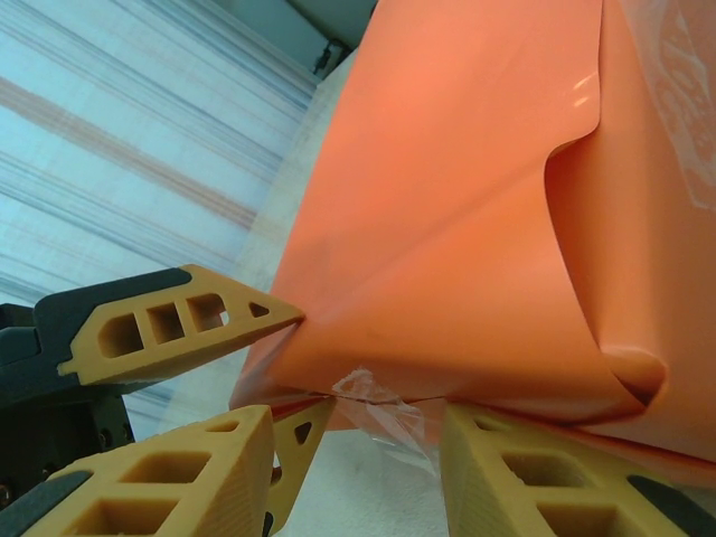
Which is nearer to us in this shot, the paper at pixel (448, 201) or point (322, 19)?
paper at pixel (448, 201)

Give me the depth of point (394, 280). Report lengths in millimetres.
87

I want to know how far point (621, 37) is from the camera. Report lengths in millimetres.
76

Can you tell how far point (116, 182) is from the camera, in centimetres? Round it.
62

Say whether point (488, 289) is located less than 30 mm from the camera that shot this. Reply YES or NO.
NO

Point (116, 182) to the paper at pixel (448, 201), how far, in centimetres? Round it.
64

